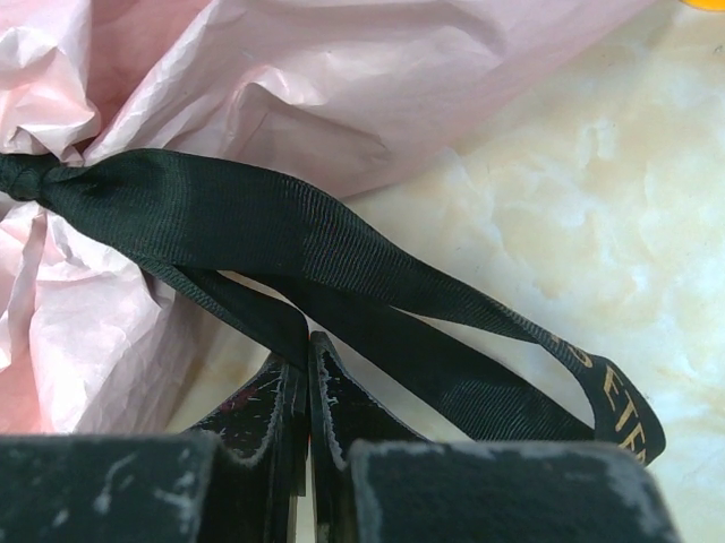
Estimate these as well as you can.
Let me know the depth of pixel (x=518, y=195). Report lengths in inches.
6.9
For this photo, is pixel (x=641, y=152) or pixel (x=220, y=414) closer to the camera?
pixel (x=220, y=414)
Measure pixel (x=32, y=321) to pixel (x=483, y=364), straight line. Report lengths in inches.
4.9
